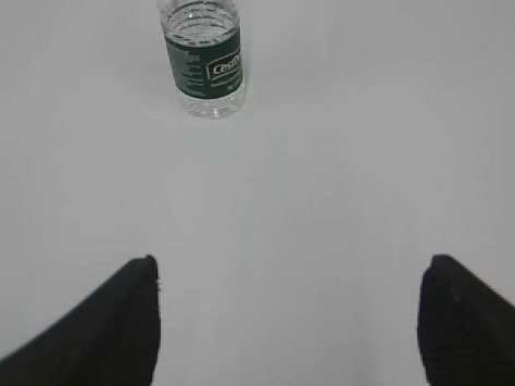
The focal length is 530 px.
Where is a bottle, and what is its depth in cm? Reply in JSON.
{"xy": [203, 23], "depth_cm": 38.6}
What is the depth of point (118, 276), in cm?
10.5
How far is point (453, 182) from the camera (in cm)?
41.6
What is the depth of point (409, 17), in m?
0.543
